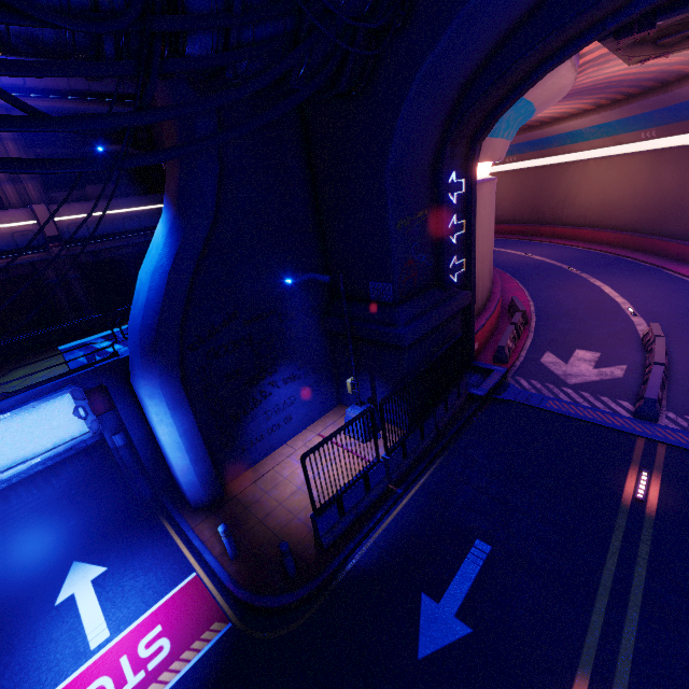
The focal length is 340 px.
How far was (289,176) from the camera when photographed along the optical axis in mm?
10609

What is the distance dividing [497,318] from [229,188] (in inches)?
628

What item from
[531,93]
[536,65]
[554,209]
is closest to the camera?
[536,65]

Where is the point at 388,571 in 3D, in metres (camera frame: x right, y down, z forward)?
(1.02, 5.30, 8.05)

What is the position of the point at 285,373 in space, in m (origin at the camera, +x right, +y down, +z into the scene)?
(-2.03, 0.99, 11.95)

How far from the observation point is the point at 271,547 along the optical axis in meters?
8.82

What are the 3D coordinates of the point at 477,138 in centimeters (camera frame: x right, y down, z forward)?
(452, -701, 1172)

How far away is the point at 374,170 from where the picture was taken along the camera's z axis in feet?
31.4

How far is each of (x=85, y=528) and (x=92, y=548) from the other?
3.38 feet

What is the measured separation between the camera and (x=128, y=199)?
1355cm

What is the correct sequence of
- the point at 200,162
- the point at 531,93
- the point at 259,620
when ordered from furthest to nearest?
the point at 531,93 → the point at 200,162 → the point at 259,620

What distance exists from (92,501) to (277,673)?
7709 millimetres

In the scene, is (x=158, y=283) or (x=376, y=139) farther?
(x=376, y=139)

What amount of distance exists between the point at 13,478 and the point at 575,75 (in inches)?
908

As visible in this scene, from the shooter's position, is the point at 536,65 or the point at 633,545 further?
the point at 536,65

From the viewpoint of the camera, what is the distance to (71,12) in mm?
4281

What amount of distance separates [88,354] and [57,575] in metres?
5.92

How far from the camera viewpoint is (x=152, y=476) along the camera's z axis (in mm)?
10859

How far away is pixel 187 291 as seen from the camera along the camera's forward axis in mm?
8734

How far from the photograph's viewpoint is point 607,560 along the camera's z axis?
7602 millimetres

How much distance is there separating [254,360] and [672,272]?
1137 inches

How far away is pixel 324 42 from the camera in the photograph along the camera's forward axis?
729 centimetres

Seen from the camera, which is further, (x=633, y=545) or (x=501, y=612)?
(x=633, y=545)
